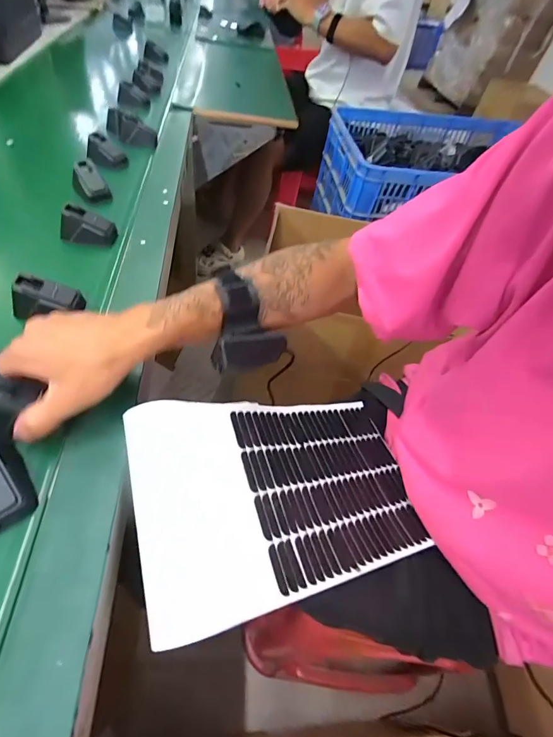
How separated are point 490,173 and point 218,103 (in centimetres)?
97.8

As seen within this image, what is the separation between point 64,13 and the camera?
1325 millimetres

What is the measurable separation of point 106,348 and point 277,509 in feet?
0.648

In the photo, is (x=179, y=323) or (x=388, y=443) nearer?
(x=179, y=323)

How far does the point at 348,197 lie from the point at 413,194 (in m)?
0.147

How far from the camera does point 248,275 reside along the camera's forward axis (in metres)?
0.340

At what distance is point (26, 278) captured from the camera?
36.6 cm

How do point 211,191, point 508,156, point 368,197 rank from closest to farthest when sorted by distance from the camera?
point 508,156 < point 368,197 < point 211,191

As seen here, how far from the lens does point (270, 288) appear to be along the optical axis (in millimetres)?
341

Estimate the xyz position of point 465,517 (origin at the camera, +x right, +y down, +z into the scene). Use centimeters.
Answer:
(16.7, 13.3, 34.9)

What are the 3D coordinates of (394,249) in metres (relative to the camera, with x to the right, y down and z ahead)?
(0.094, -0.098, 0.304)

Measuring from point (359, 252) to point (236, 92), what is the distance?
91.6cm

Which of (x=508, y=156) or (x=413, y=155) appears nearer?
(x=508, y=156)

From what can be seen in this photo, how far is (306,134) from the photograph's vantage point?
4.636 feet

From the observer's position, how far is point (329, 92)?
1.273 meters

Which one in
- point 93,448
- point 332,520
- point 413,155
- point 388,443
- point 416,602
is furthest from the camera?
point 413,155

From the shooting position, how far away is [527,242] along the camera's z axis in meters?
0.243

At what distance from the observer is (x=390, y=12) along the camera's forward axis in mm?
1035

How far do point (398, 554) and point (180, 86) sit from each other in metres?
1.128

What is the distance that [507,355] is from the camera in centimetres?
28.0

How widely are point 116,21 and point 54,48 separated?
0.279m

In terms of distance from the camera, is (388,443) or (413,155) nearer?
(388,443)

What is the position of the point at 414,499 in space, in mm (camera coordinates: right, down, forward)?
(140, 134, 397)
